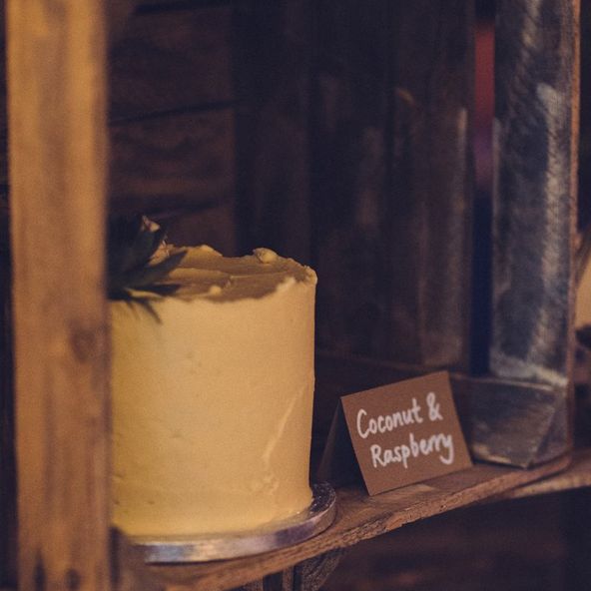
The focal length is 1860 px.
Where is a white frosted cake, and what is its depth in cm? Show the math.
Location: (214, 396)
Edge pixels: (182, 534), (246, 257)
Span in pixels = √((246 - 182)² + (534 - 257)²) = 284 px
True span ≈ 16.2 cm
Depth = focal length · true span / span in pixels = 1860 · 16.2 / 284 = 106.1 cm
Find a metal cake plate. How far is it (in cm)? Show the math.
Location: (245, 539)
Edge pixels: (145, 559), (334, 513)
Span in pixels = √((334 - 145)² + (559 - 513)²) = 195 px
True span ≈ 11.2 cm
Depth = focal length · true span / span in pixels = 1860 · 11.2 / 195 = 106.8 cm
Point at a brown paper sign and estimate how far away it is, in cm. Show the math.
Location: (405, 432)
Edge pixels: (351, 442), (457, 421)
Span in pixels = √((457 - 351)² + (442 - 421)²) = 108 px
True span ≈ 7.0 cm
Depth = focal length · true span / span in pixels = 1860 · 7.0 / 108 = 120.6 cm
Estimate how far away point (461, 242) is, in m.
1.277
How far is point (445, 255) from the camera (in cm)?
128.0
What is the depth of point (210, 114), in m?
1.372
